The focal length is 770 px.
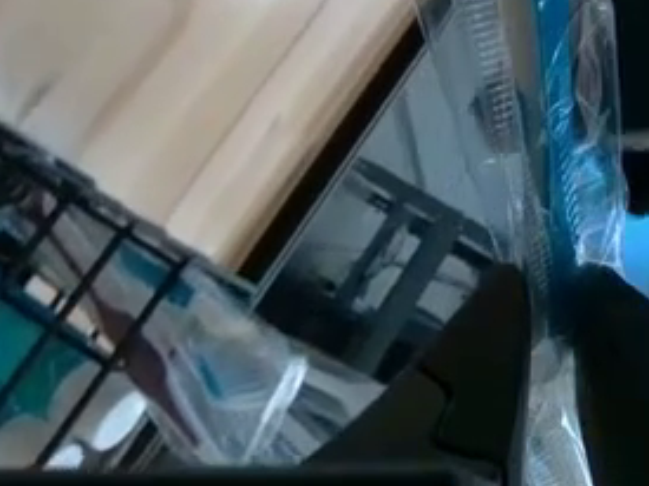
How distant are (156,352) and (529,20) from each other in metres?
0.187

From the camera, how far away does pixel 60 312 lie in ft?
0.879

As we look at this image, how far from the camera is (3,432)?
0.262 meters

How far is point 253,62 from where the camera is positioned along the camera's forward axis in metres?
0.434

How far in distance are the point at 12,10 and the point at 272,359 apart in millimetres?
165

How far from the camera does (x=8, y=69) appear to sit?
29.7 cm

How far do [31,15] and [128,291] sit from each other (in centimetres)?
10.8

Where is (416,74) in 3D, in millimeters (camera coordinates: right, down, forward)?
(73, -134, 600)

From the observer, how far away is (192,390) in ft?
0.761

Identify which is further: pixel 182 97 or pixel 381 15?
pixel 381 15

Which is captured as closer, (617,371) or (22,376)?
(617,371)

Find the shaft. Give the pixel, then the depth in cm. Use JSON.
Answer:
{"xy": [555, 112], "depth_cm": 9.6}

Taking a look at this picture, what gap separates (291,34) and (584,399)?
38.6 cm

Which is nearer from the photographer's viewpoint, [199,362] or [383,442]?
[383,442]

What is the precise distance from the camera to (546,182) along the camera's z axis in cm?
9.8

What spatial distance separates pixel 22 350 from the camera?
26.9cm

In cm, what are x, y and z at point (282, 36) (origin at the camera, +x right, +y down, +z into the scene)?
(-2.3, -11.7, 44.1)

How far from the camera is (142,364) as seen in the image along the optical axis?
0.254 m
